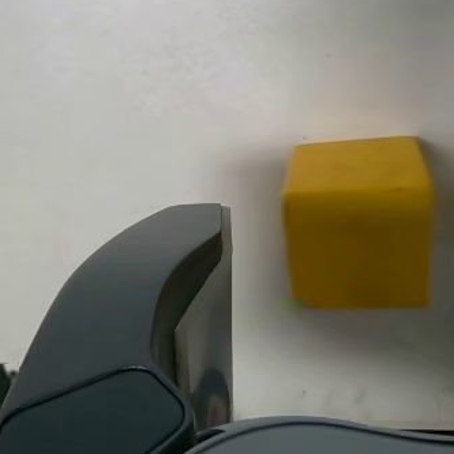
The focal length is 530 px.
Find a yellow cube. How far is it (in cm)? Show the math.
Position in the image: (356, 195)
Edge pixels: (284, 222), (431, 222)
Size in pixels = 431 - 284 = 147 px
Real size ≈ 3.8 cm
Distance = focal length · real size / size in pixels = 530 · 3.8 / 147 = 13.7 cm
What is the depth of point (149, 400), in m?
0.072
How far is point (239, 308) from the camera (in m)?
0.220
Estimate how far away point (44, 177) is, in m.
0.203
